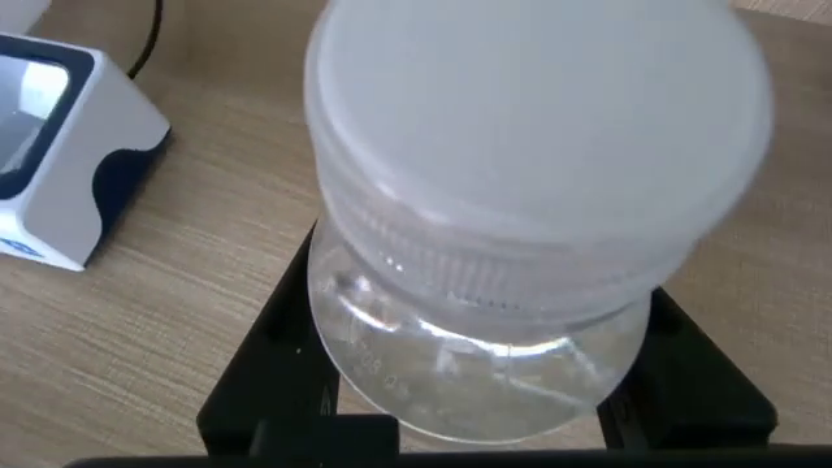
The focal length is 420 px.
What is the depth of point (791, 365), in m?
0.231
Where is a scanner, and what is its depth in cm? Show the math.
Location: (52, 143)
Opposite edges: (85, 48), (85, 265)
Span in pixels = 265 - 48 = 217 px
True span ≈ 12.4 cm
Distance = focal length · true span / span in pixels = 420 · 12.4 / 217 = 24.0 cm
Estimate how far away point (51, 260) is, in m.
0.243
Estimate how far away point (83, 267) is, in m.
0.250
